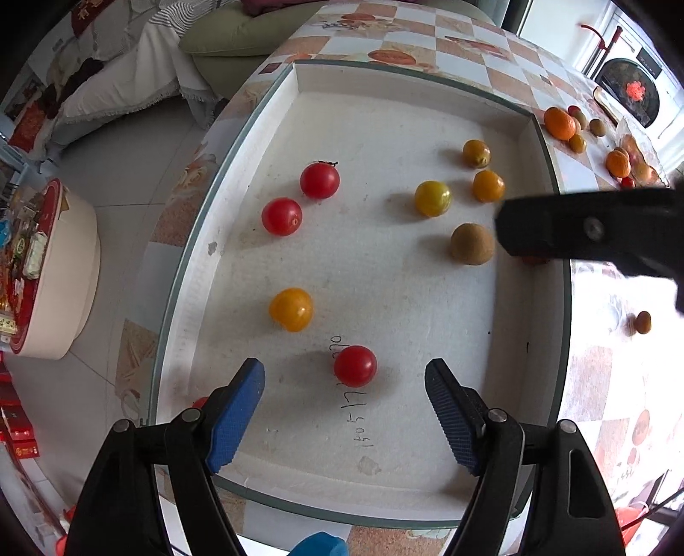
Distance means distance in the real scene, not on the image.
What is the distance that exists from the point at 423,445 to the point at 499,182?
0.164 metres

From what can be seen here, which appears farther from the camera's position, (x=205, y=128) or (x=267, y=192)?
(x=205, y=128)

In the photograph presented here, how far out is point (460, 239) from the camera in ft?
0.424

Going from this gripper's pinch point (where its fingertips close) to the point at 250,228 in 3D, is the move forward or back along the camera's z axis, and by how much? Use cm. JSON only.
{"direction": "forward", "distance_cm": 2.2}

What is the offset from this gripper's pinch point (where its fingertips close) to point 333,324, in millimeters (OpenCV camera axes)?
(-6, -18, 7)

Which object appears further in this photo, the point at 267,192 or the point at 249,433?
the point at 267,192

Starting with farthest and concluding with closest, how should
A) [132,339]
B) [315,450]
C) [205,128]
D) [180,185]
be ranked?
[205,128] → [180,185] → [132,339] → [315,450]

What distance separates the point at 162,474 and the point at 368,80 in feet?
1.112

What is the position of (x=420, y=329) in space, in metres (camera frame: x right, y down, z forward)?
(0.040, 0.020, 0.136)

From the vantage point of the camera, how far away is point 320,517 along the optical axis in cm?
8.9

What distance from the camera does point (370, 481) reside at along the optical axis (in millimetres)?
118

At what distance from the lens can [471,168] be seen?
0.524 feet

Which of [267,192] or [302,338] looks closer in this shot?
[302,338]

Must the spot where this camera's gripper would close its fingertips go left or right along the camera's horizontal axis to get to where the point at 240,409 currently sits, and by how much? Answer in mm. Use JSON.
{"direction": "left", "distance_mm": 38}

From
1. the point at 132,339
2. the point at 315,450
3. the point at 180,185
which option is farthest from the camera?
the point at 180,185

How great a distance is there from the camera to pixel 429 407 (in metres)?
0.127

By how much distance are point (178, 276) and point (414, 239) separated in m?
0.130

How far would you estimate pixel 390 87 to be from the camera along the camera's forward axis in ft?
0.544

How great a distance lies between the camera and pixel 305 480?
116mm

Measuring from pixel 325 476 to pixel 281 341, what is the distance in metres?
0.080

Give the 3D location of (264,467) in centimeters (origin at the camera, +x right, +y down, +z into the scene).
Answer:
(-4.5, 9.8, 11.9)

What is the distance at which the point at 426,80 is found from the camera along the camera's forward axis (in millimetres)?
151

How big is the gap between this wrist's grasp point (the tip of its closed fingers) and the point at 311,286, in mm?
43

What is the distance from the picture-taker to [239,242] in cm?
15.0

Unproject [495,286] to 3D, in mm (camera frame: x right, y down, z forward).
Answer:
(91, -3, 140)

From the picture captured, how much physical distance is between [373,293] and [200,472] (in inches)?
4.53
